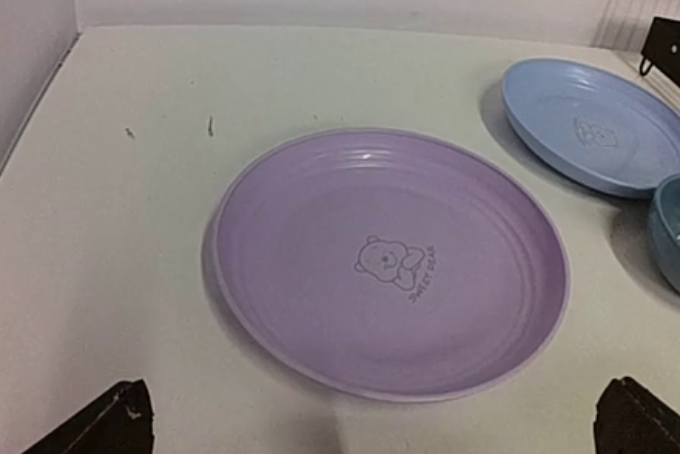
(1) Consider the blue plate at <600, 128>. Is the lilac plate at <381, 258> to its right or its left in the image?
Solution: left
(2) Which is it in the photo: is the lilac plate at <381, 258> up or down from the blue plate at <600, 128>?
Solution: down
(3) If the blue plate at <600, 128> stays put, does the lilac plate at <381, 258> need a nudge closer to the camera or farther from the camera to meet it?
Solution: farther
